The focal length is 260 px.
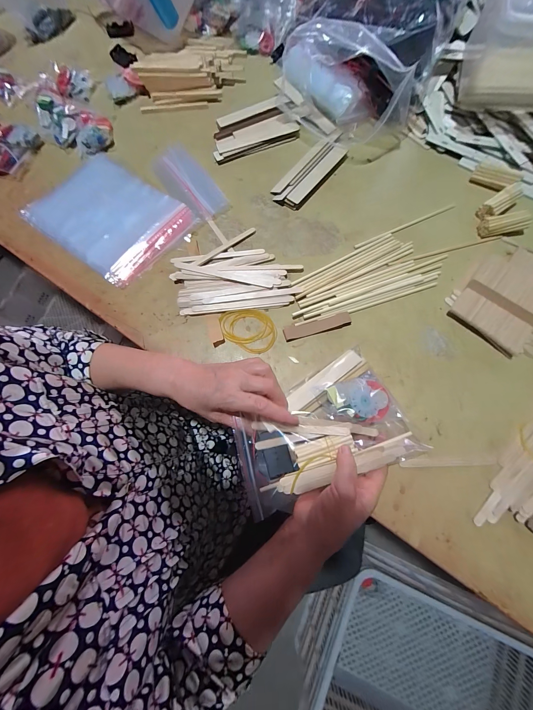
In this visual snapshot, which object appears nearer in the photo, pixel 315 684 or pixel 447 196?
pixel 447 196

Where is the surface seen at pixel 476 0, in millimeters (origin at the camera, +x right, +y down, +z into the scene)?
(419, -706, 524)

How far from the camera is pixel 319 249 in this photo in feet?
1.44

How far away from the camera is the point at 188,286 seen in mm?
421

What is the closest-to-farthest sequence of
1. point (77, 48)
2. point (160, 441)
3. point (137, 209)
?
1. point (160, 441)
2. point (137, 209)
3. point (77, 48)

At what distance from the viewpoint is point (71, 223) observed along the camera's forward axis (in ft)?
1.54

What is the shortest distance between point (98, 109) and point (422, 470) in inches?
34.98

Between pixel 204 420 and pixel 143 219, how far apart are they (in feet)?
1.28

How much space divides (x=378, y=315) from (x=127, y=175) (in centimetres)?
52.0

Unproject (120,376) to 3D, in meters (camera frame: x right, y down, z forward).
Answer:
(-0.200, 0.030, 0.361)

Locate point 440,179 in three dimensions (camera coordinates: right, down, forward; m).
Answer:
(0.318, -0.322, 0.481)

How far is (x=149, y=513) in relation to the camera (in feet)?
0.98

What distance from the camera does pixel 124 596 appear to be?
9.16 inches

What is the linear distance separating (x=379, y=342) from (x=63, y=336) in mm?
460

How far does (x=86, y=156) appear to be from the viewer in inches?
20.52

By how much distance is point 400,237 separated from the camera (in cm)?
44.3

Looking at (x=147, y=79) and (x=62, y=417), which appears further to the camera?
(x=147, y=79)

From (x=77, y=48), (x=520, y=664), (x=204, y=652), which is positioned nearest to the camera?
(x=204, y=652)

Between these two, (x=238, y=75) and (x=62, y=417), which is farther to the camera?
(x=238, y=75)

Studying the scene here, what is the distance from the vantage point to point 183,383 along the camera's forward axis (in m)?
0.33

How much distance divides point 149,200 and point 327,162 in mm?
327

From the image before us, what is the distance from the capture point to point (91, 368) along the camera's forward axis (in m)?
0.36

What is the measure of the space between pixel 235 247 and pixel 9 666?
1.581 ft
